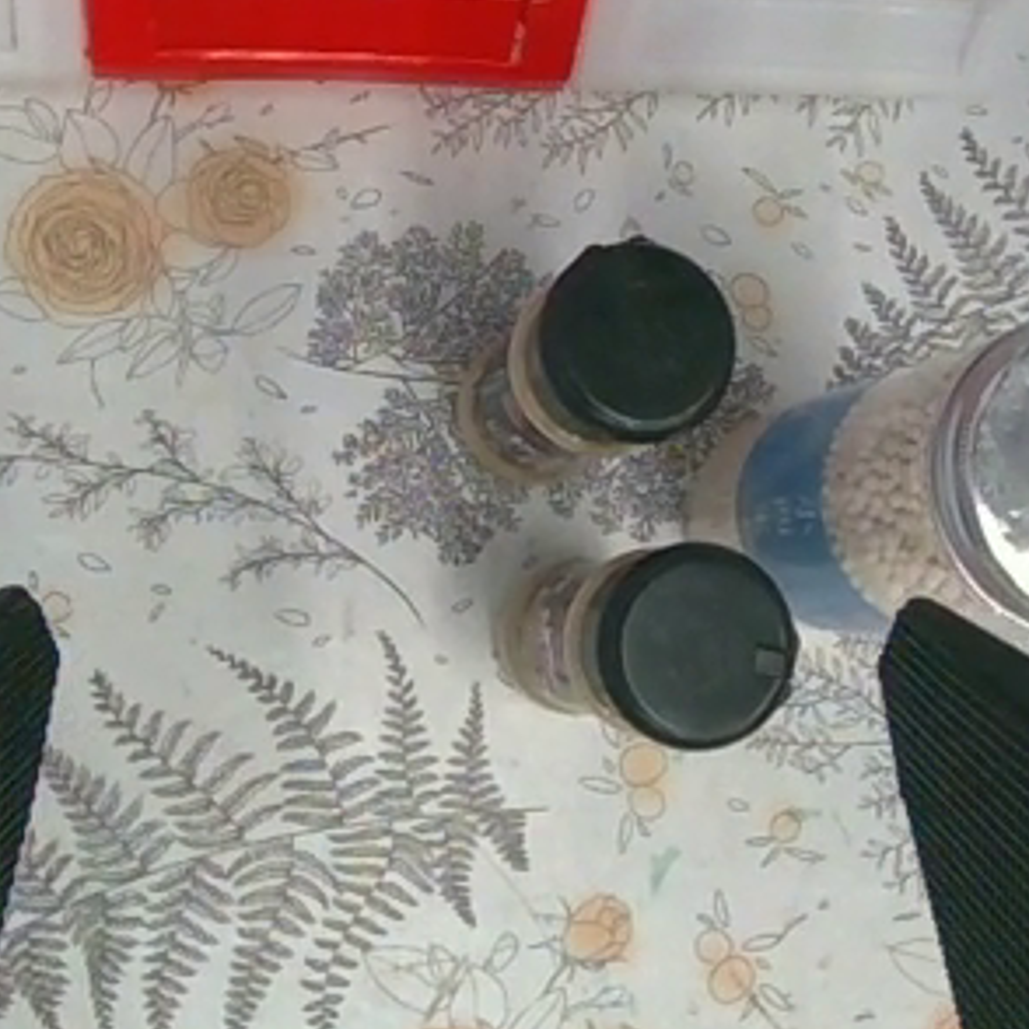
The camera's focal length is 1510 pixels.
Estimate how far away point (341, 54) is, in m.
0.36
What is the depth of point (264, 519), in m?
0.39
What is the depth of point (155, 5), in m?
0.35
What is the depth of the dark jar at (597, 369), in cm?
29.9
